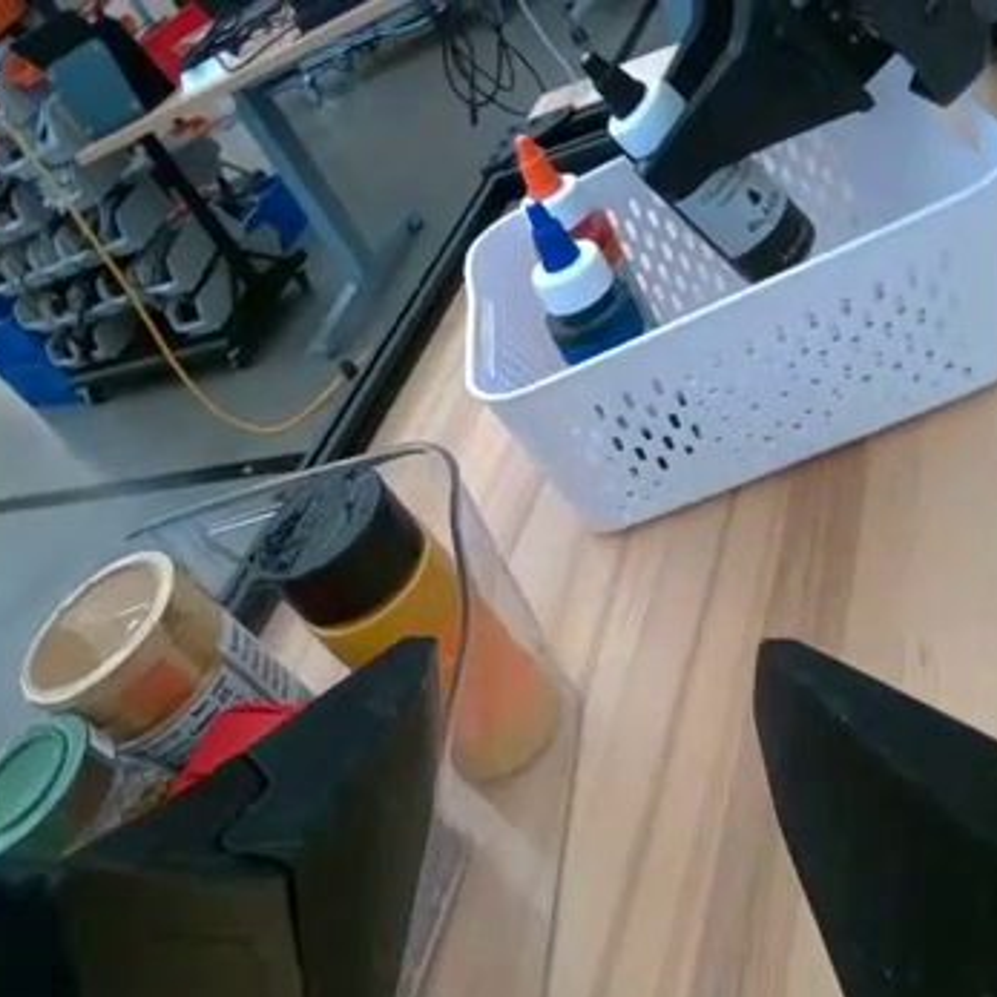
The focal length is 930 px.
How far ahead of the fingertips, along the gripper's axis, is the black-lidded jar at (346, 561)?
The black-lidded jar at (346, 561) lies ahead of the gripper tips, along the gripper axis, by 14cm.

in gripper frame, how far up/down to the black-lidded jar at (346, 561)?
The up/down move of the end effector in its own frame that lines it up with the black-lidded jar at (346, 561) is 4cm down.

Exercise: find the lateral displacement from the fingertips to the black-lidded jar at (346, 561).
Compared with the fingertips, the black-lidded jar at (346, 561) sits off to the side by 6cm to the left.

